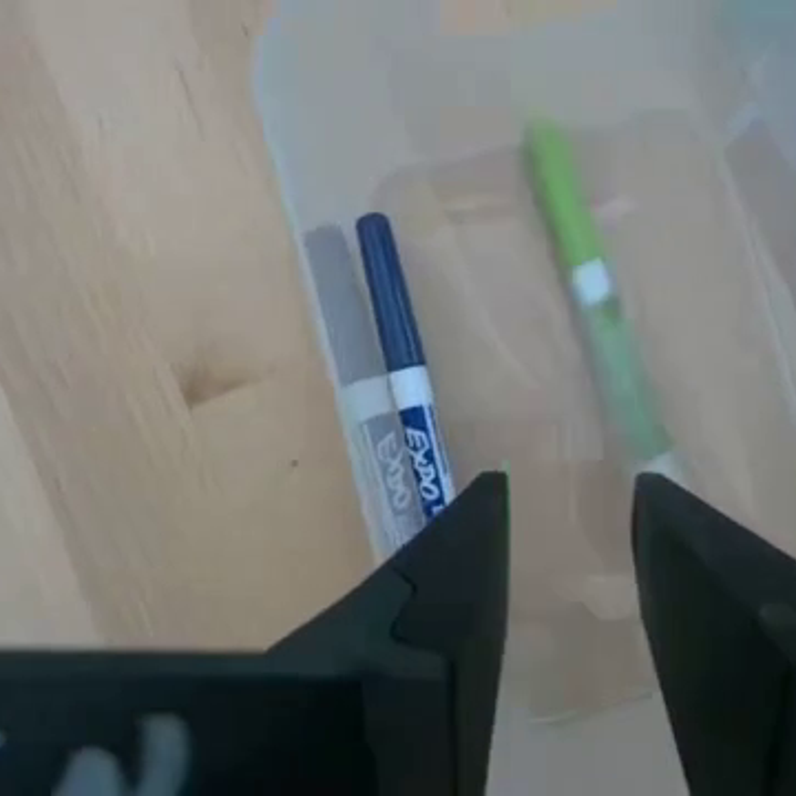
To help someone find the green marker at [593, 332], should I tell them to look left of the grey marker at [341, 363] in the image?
no
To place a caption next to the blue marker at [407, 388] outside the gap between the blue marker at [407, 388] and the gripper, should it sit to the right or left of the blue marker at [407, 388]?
left
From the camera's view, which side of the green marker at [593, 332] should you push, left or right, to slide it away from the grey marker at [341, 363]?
left
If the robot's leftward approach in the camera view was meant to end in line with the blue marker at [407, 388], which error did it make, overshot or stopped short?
stopped short
